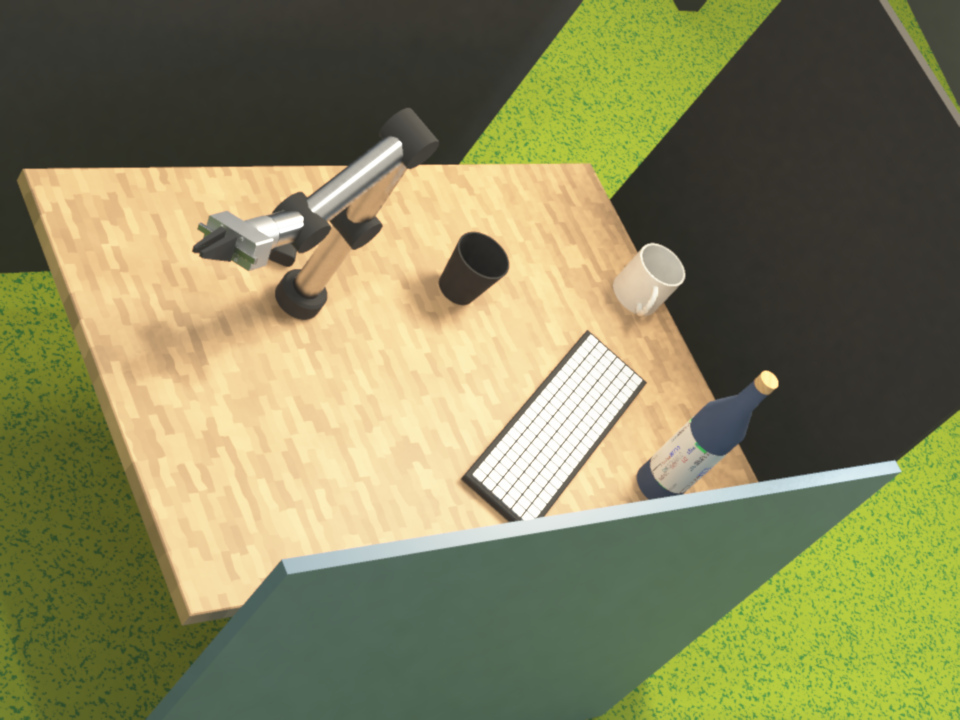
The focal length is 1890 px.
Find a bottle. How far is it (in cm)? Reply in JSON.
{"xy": [702, 442], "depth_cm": 282.0}
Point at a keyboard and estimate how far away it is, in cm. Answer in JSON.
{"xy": [555, 431], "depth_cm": 289.0}
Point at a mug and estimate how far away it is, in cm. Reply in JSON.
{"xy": [648, 279], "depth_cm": 311.2}
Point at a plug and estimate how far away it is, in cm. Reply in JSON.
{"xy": [283, 255], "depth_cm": 280.6}
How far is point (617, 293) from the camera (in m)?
3.17
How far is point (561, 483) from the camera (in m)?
2.83
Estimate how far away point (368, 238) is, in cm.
266.8
